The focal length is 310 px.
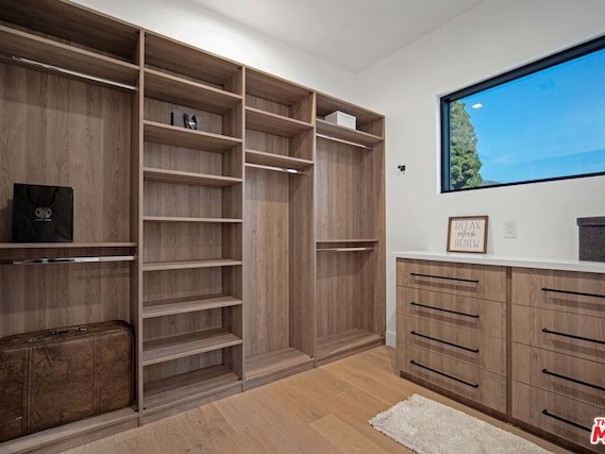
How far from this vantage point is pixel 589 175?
6.49 ft

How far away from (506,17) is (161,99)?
2639mm

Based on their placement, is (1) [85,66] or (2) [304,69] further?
(2) [304,69]

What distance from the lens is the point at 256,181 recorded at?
2784 millimetres

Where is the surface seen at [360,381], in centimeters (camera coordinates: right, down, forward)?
(45, 119, 243)

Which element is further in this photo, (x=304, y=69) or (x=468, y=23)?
(x=304, y=69)

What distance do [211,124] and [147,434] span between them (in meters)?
2.14

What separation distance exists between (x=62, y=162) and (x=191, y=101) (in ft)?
3.06

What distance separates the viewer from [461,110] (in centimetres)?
277

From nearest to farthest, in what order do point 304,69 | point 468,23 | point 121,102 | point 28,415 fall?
point 28,415, point 121,102, point 468,23, point 304,69

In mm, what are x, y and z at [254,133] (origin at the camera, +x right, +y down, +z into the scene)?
(-423, -829, 2782)

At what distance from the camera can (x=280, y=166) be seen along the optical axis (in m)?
2.83

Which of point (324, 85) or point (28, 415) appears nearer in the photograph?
point (28, 415)

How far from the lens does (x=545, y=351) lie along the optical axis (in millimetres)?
1732

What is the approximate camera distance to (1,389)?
5.11ft

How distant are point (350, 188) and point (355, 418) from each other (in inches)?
85.2

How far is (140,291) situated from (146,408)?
0.71 meters

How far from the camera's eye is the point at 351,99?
3.56m

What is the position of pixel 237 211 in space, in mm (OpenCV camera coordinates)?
(-474, -117, 2298)

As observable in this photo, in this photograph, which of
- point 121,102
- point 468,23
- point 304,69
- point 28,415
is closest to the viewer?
point 28,415

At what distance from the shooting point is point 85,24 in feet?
5.97

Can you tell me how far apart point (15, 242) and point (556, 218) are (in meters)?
3.21

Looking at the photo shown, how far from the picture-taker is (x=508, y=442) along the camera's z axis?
1.68 metres
